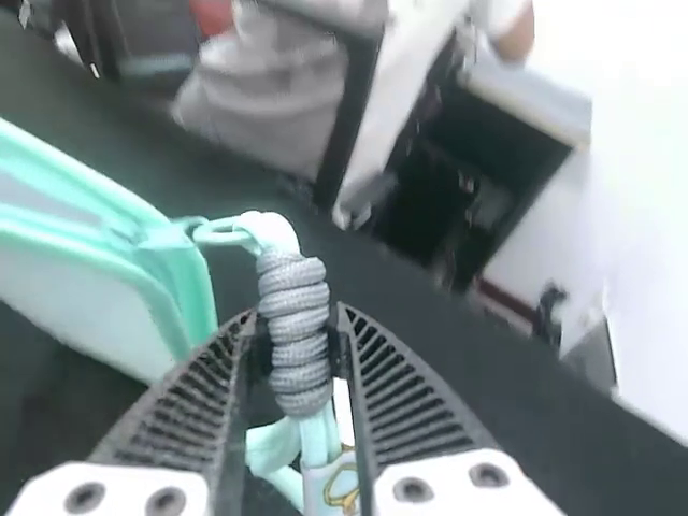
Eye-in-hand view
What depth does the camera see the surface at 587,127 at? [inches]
56.2in
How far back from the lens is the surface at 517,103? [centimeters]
143.3cm
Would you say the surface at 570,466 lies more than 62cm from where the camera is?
no
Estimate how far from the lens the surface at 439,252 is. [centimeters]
181.0cm
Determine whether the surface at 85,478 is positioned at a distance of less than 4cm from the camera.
no
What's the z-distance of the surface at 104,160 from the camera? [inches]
19.4in
